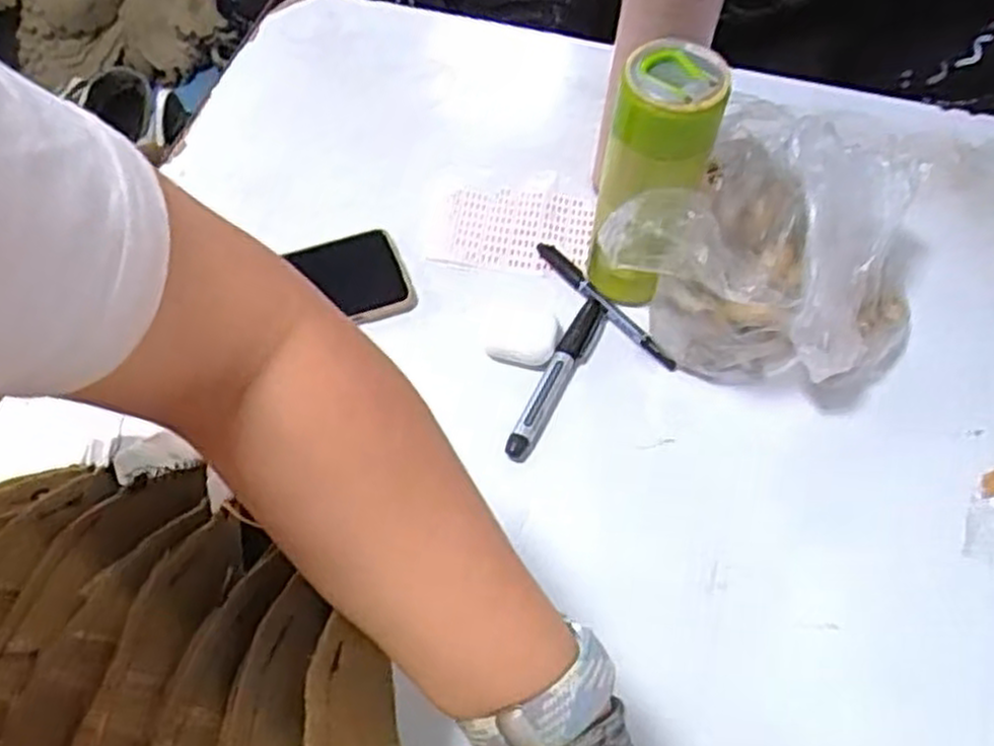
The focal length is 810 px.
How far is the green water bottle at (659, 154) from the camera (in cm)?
54.1
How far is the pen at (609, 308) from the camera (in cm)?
59.8
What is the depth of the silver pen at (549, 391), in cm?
56.3
